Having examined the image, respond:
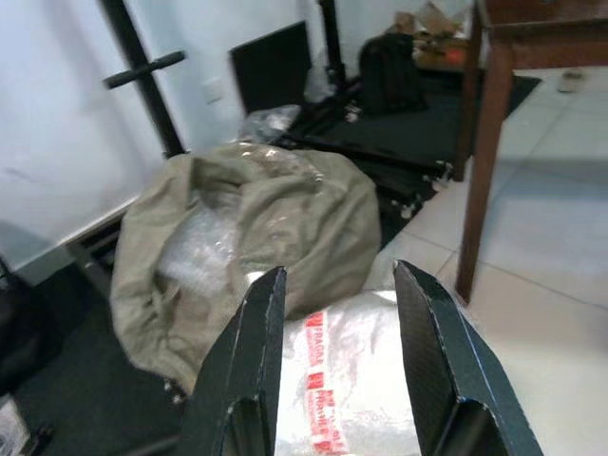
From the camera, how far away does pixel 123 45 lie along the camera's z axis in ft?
3.467

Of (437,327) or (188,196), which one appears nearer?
(437,327)

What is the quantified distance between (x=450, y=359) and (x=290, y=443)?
27.42 inches

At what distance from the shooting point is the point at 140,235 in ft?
2.514

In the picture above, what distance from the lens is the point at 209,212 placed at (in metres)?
0.846

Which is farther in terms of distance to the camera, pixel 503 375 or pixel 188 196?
pixel 188 196

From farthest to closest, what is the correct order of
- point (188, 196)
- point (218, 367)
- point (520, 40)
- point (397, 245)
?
point (397, 245) > point (188, 196) > point (520, 40) > point (218, 367)

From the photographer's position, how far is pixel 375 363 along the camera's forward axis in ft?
2.098

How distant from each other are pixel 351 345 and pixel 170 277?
1.218 ft

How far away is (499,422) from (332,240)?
27.66 inches

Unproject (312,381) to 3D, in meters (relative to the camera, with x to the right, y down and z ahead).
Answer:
(0.009, 0.274, 0.688)

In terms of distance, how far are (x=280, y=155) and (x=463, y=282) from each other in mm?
547

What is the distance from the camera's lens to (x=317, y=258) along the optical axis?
73.9 cm

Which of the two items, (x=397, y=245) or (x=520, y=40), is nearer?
(x=520, y=40)

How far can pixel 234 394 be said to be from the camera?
6.7 cm

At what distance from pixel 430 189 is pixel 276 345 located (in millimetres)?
1310

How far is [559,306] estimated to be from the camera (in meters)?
0.972

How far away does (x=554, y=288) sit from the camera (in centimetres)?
101.7

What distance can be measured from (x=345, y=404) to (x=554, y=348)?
562 mm

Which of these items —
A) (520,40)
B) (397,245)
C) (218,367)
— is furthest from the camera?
(397,245)

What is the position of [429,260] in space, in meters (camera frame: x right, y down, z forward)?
(0.363, 0.099, 1.145)

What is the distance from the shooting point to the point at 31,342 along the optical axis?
988 millimetres

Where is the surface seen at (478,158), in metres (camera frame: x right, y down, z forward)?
(0.334, -0.134, 0.755)
